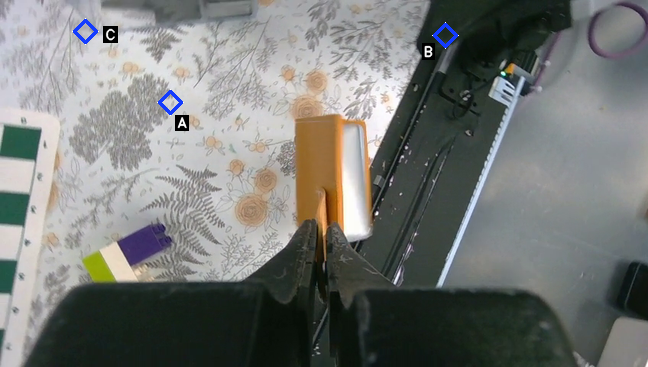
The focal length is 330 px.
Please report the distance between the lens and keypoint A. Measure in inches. 16 inches
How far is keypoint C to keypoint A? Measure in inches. 5 inches
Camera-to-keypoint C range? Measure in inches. 15 inches
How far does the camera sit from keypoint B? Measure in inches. 6 inches
